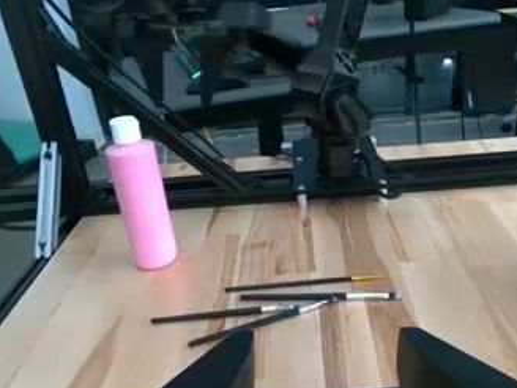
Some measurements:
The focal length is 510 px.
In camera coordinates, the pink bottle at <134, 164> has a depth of 50.6 centimetres.
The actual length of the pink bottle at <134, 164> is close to 16.2 centimetres.
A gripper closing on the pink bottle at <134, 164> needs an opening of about 4.7 centimetres.
